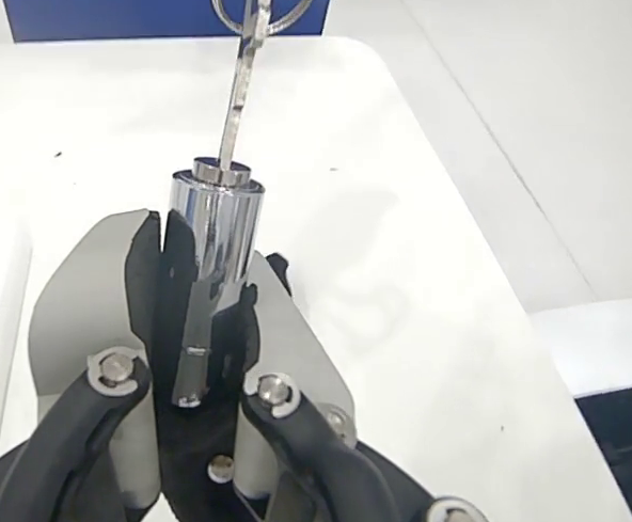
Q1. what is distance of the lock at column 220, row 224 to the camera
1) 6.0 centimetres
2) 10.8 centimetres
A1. 2

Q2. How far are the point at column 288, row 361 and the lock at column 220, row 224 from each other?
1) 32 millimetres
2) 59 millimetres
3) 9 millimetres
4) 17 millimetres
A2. 1

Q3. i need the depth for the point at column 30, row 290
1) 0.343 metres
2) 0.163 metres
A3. 1

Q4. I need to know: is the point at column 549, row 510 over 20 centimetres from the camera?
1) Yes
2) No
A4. 1

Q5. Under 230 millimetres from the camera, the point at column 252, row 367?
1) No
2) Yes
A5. 2

